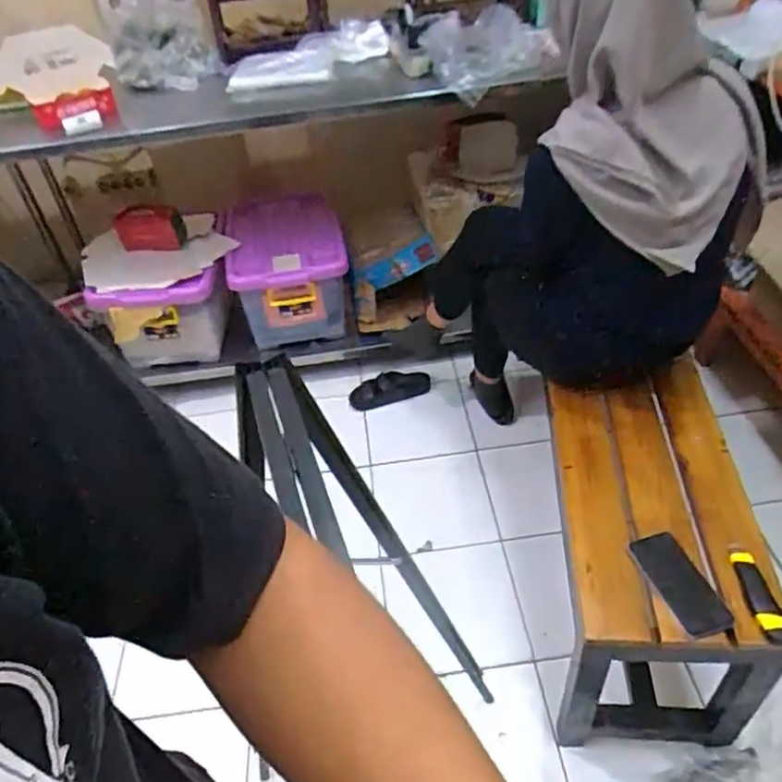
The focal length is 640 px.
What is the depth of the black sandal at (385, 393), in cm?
188.5
